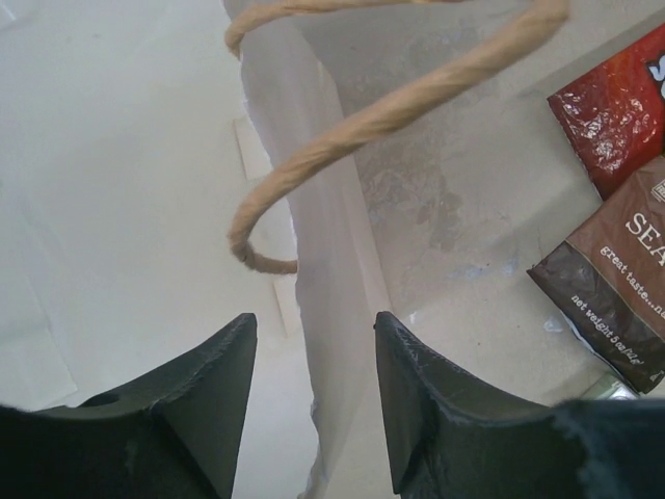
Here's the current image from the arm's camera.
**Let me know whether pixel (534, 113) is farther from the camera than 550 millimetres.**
No

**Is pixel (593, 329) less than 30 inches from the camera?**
Yes

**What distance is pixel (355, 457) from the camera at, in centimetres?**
44.8

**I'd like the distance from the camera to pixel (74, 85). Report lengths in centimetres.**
47.5

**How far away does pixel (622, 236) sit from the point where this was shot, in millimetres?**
328

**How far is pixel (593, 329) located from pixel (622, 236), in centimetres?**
8.0

